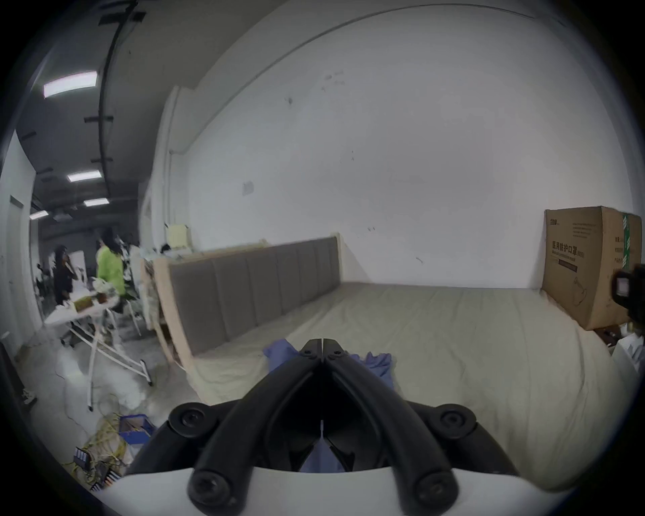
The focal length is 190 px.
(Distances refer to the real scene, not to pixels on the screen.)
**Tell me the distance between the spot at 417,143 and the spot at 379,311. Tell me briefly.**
Somewhere around 109.0cm.

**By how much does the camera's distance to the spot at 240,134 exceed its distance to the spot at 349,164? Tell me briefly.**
by 62.3cm

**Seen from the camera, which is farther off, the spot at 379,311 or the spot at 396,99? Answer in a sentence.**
The spot at 396,99 is the farther one.

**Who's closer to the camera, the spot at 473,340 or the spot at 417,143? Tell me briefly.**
The spot at 473,340.

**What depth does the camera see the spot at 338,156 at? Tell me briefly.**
Around 134.3cm.

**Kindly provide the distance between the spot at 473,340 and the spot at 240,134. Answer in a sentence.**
They're about 282.1cm apart.

